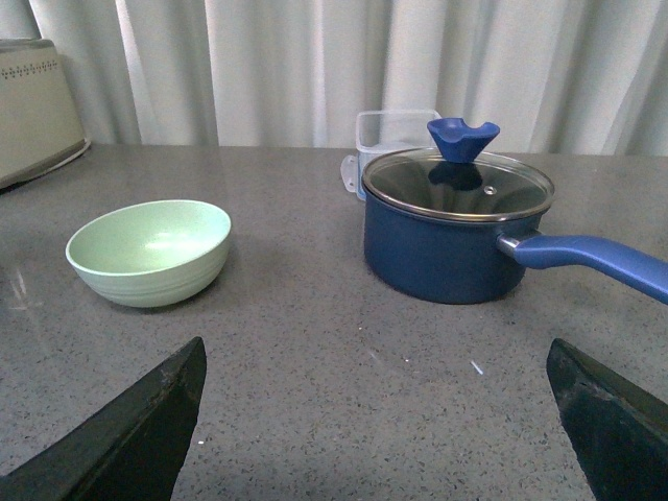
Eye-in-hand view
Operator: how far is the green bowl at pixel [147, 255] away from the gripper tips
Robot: Approximately 374mm.
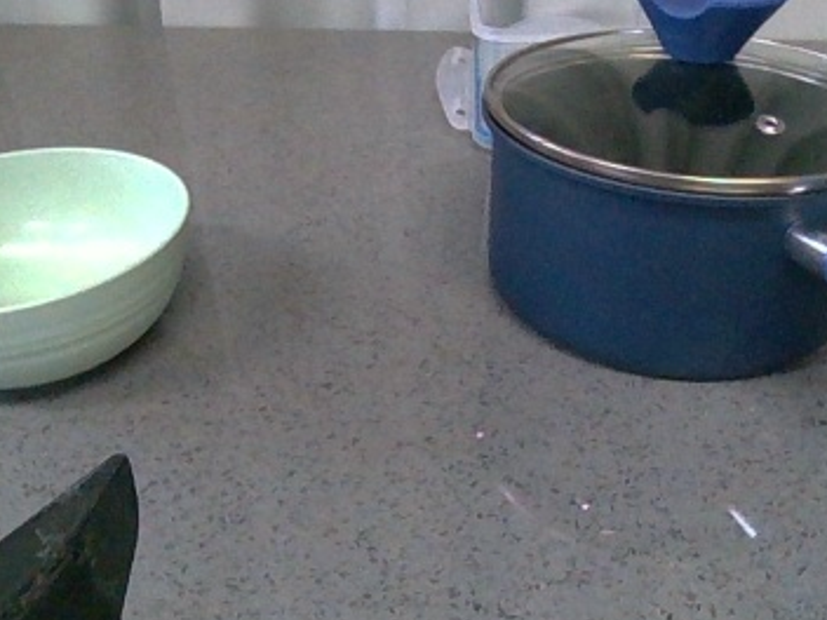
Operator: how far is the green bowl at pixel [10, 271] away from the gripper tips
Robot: Approximately 374mm.
